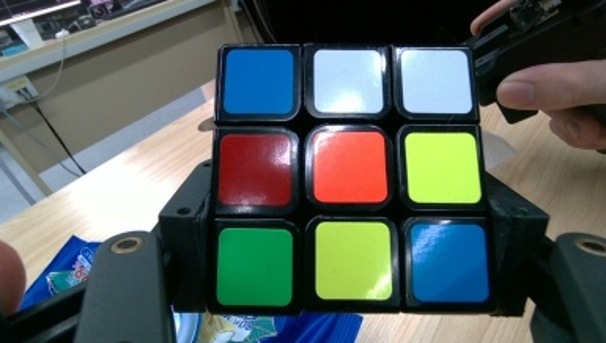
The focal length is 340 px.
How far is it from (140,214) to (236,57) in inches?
12.05

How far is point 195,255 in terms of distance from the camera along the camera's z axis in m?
0.074

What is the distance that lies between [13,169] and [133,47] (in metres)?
0.688

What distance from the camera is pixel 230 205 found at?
0.079m

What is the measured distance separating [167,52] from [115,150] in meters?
0.514

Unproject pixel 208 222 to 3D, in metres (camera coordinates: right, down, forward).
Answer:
(-0.021, 0.012, 0.077)

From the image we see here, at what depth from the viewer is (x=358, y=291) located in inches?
2.95

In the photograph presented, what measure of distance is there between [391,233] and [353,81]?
0.123ft

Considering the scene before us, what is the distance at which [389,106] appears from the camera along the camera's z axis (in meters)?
0.082

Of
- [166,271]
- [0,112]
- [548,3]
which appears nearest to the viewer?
[166,271]

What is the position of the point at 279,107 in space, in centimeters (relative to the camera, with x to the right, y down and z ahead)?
(-0.6, -1.5, 8.3)

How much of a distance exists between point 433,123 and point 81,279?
0.780ft

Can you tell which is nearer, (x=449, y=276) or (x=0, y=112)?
(x=449, y=276)

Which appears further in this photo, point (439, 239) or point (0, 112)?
point (0, 112)

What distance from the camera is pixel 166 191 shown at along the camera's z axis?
0.369 metres

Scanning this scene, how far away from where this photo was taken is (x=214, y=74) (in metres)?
1.814

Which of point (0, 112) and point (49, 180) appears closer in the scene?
point (0, 112)

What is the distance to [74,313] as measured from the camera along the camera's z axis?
6.8 centimetres

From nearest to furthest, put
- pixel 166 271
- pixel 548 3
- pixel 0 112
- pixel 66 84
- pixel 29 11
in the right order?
pixel 166 271
pixel 548 3
pixel 0 112
pixel 66 84
pixel 29 11

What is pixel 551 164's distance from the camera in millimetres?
266

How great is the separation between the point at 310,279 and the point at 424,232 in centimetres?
2.8

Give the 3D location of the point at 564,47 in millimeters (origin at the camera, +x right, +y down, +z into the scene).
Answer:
(141, -67, 185)

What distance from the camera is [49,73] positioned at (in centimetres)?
128.0
